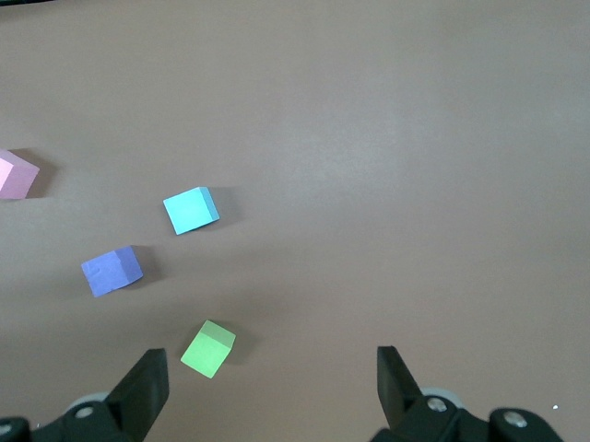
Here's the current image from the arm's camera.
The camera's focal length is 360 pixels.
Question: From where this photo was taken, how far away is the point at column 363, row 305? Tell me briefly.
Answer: Somewhere near 25.0 in.

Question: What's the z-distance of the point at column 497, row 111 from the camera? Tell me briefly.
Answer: Roughly 24.3 in from the viewpoint.

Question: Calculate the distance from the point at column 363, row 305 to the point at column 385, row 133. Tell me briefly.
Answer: 12.0 in

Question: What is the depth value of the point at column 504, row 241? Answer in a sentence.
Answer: It's 25.0 in away.

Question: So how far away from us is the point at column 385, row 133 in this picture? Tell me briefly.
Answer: Roughly 24.3 in from the viewpoint.

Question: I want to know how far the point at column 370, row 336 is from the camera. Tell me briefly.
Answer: 25.2 in, roughly.

